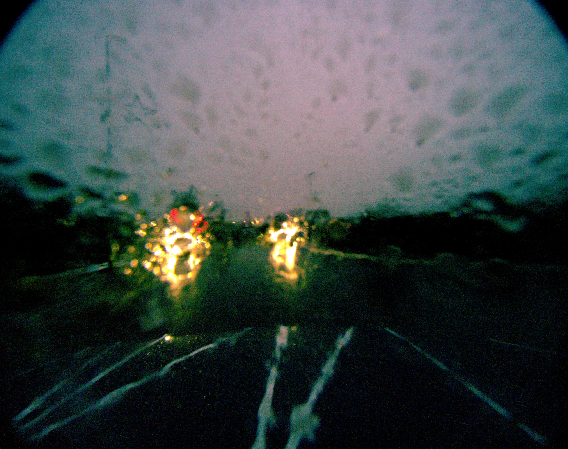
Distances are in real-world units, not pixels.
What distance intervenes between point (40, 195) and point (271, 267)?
22184mm

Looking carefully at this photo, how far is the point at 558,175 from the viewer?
669 inches

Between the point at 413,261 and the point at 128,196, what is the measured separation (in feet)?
50.7

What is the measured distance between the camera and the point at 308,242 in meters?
19.5

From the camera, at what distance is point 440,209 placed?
9.69 metres

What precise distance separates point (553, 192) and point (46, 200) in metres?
70.2

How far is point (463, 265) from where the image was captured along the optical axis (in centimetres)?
636

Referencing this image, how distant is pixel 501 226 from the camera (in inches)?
292

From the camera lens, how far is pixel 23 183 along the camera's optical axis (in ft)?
43.4

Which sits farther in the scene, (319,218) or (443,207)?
(319,218)

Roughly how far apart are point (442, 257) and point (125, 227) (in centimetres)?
1445

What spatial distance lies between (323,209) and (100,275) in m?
54.0

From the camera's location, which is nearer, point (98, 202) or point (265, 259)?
point (98, 202)

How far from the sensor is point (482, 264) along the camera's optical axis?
6403mm

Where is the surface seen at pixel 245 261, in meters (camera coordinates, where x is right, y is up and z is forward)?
(-1.88, -1.63, 9.43)

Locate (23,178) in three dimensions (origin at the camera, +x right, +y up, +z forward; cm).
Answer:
(-1776, 327, 1356)

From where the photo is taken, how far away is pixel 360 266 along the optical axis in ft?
25.1

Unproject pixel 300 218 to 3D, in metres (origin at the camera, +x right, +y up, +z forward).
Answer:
(3.20, 1.75, 42.60)

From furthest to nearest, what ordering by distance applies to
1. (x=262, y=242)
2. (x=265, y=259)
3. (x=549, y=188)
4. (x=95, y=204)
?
(x=549, y=188) → (x=262, y=242) → (x=265, y=259) → (x=95, y=204)

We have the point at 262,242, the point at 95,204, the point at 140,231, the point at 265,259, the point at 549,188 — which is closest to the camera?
the point at 95,204

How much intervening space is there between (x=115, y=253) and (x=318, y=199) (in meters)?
22.7

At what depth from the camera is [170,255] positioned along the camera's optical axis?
42.8 ft

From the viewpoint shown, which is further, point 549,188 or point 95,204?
point 549,188
